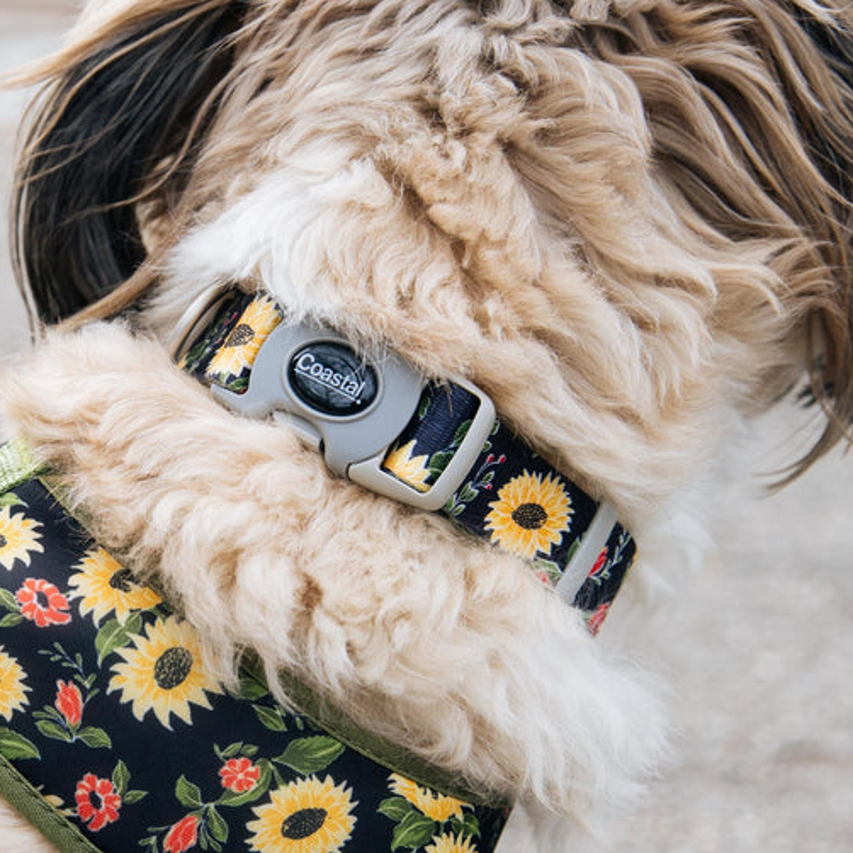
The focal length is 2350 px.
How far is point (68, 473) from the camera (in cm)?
62.6
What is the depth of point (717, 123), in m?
0.635
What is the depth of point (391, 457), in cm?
60.2
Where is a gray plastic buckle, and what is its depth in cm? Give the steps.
Pixel: (354, 410)
Opposite edges: (255, 359), (469, 468)
Apparent size = sqrt((469 - 255)^2 + (468 - 359)^2) = 240 px
Actual size ≈ 6.2 cm
Depth = focal length * actual size / apparent size = 2350 * 6.2 / 240 = 60.7 cm
